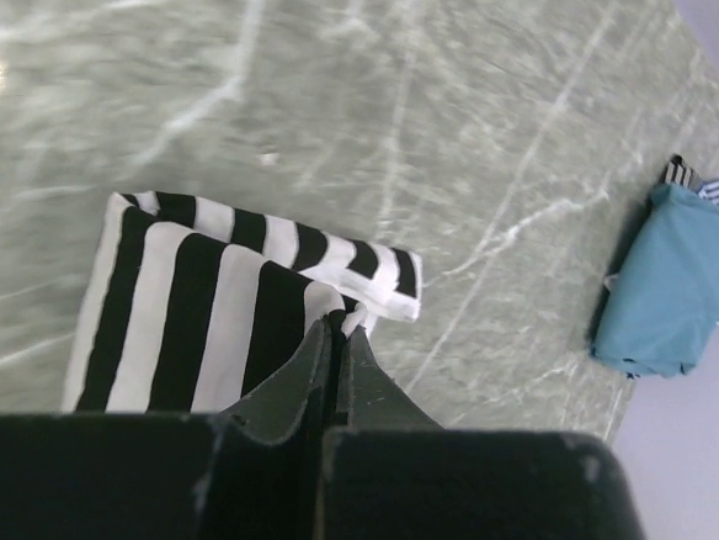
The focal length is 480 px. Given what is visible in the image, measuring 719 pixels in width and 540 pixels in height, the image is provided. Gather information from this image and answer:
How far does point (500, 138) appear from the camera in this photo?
0.379m

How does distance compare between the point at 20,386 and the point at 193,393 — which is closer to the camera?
the point at 193,393

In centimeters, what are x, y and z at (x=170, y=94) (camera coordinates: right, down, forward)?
(-9.4, -8.8, 24.0)

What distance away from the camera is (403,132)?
326mm

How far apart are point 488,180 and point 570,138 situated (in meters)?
0.110

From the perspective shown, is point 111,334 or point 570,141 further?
point 570,141

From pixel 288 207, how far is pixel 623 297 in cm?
38.6

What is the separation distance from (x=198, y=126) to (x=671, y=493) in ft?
2.300

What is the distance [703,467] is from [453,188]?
0.522 metres

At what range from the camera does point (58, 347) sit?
0.239 meters

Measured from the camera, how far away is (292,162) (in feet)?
0.937

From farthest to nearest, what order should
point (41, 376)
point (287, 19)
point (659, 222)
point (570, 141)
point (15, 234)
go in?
point (659, 222)
point (570, 141)
point (287, 19)
point (41, 376)
point (15, 234)

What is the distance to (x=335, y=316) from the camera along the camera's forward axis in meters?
0.154

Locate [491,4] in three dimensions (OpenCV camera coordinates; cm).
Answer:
(9.4, -18.9, 34.2)

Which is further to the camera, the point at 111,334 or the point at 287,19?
the point at 287,19

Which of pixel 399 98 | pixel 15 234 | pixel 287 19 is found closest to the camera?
pixel 15 234

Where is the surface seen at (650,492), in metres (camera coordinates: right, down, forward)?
(0.384, 0.293, 0.624)

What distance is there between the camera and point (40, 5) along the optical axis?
20.4 centimetres

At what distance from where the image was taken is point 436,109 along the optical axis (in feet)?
1.104

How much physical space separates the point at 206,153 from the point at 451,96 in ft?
0.590

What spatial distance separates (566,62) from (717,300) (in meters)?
0.338

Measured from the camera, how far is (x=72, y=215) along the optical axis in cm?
22.9

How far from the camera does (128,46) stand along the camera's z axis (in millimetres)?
225
